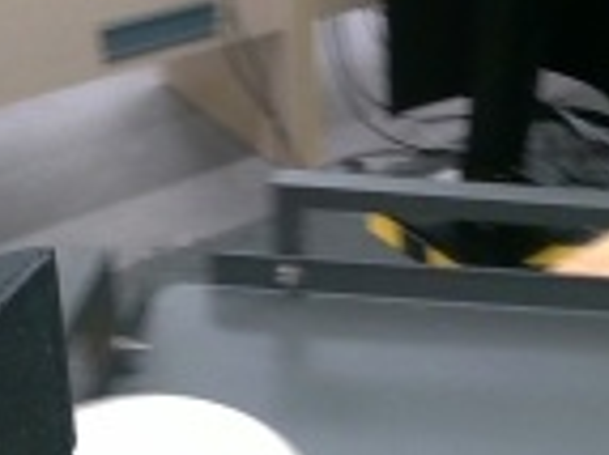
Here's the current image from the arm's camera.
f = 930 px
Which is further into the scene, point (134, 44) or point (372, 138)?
point (372, 138)
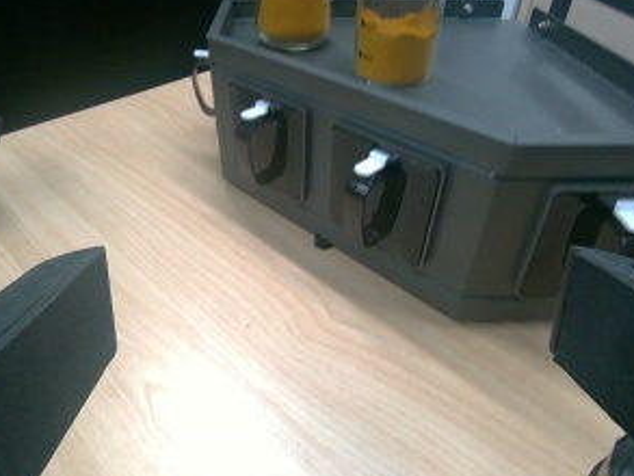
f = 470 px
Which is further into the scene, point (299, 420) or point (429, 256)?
point (429, 256)
